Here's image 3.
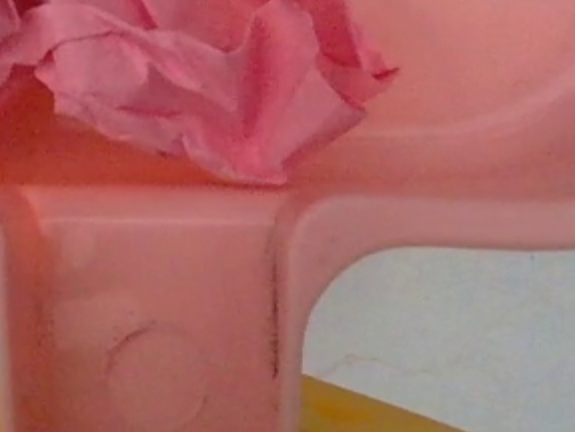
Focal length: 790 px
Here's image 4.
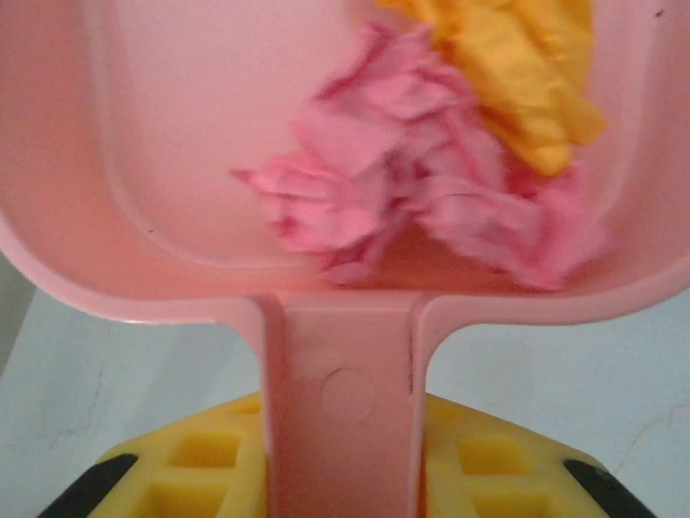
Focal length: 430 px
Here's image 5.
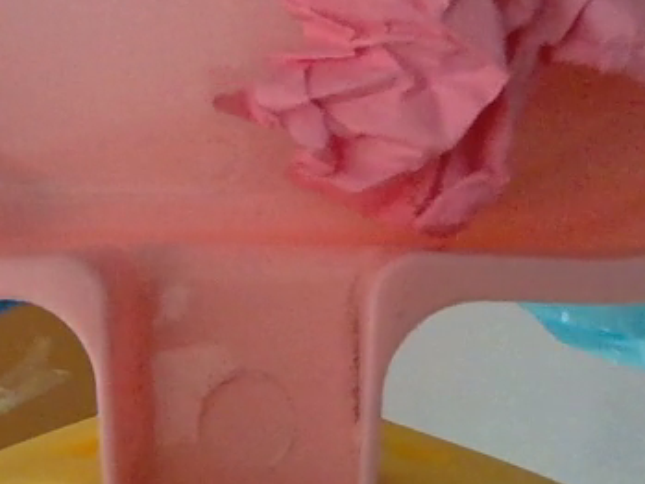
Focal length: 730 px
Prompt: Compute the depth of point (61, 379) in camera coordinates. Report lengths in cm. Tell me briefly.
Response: Maybe 64.8 centimeters.

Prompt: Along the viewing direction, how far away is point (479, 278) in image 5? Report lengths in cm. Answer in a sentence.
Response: I'd estimate 6.5 centimeters.

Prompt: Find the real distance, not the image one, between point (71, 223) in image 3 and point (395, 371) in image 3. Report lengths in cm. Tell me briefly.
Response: ~24.0 centimeters

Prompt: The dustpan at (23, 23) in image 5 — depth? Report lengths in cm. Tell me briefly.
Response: Approximately 9.2 centimeters.

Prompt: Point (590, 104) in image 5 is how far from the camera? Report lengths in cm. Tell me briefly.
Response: About 10.1 centimeters.

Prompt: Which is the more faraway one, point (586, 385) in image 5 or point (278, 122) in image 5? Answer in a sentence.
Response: That would be point (586, 385) in image 5.

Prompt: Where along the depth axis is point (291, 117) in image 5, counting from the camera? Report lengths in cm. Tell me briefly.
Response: About 9.2 centimeters.

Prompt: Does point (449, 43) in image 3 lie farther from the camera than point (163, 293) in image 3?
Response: yes

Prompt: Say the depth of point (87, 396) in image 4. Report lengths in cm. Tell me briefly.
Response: Roughly 55.8 centimeters.

